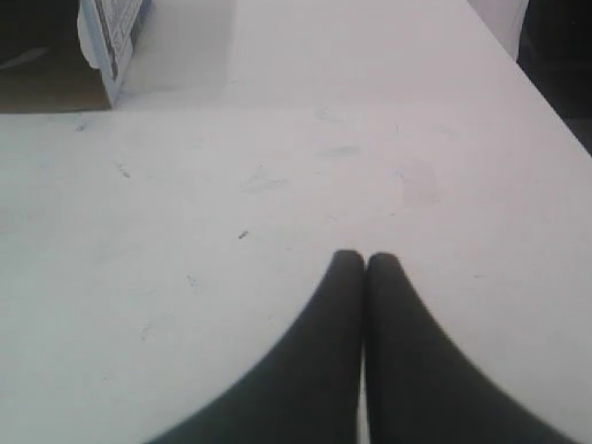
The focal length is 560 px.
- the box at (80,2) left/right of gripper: Left.
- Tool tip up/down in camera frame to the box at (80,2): Up.
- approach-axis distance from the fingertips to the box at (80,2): 31 centimeters.
